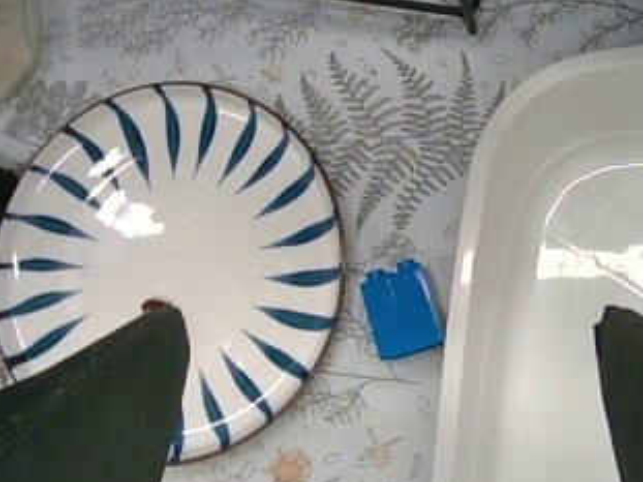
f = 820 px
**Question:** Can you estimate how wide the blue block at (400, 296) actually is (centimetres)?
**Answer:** The blue block at (400, 296): about 3.4 centimetres.

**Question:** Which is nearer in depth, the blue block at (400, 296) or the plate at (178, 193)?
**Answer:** The blue block sits closer.

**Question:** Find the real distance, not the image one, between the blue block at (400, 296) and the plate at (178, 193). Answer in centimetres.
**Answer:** Best guess: 14.4 centimetres.

